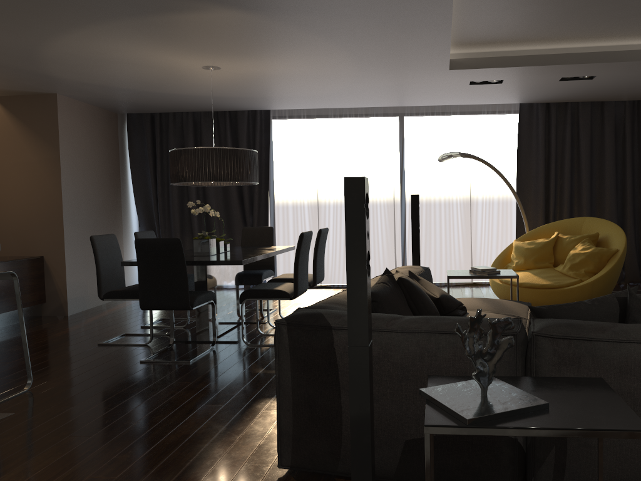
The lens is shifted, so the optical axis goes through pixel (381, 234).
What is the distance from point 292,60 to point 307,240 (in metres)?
1.64

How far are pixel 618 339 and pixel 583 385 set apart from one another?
31 cm

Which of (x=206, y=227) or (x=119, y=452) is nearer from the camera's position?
(x=119, y=452)

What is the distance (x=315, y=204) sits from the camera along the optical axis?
312 inches

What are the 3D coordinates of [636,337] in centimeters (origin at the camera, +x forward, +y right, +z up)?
(202, 94, -38)

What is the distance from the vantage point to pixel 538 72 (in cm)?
564

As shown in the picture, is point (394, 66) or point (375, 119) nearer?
point (394, 66)

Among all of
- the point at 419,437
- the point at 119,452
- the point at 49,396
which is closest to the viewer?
the point at 419,437

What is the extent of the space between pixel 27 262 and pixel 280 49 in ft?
12.5

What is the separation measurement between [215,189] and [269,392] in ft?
15.9

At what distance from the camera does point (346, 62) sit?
509cm

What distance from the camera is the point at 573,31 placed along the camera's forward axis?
4.91m

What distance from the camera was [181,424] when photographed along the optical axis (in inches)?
119

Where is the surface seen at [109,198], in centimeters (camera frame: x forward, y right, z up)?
(721, -356, 48)

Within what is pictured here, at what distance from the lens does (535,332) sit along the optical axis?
209cm

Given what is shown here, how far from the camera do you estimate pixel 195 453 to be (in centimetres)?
265

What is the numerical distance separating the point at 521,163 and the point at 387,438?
590cm

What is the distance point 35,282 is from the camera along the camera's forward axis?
241 inches

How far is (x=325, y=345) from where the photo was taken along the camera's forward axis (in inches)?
91.3

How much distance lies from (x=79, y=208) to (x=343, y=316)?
5.40 metres

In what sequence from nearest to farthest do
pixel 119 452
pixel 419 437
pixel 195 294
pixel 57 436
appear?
1. pixel 419 437
2. pixel 119 452
3. pixel 57 436
4. pixel 195 294

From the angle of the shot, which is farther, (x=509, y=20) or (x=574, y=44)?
(x=574, y=44)

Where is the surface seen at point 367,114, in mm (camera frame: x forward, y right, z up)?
(7883, -189, 1718)
